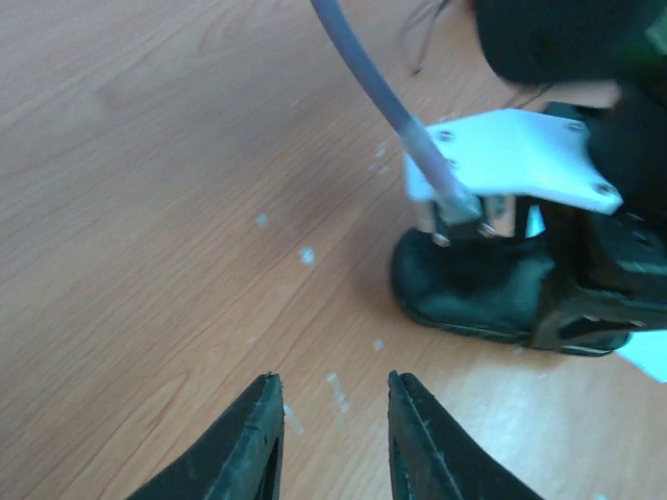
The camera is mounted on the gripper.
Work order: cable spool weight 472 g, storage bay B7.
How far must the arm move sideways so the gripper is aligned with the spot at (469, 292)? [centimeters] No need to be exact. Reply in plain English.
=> 8 cm right to line up with the spot at (469, 292).
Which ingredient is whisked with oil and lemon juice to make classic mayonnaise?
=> Egg yolk
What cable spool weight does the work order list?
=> The work order lists a cable spool weight of 472 g.
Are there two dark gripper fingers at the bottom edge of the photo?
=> Yes, two dark fingers stick up from the bottom edge.
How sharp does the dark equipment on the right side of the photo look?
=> It looks blurry and out of focus.
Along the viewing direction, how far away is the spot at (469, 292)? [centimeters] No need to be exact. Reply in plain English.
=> I'd estimate 24 cm.
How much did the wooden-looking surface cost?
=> The photo can't show what the surface cost.
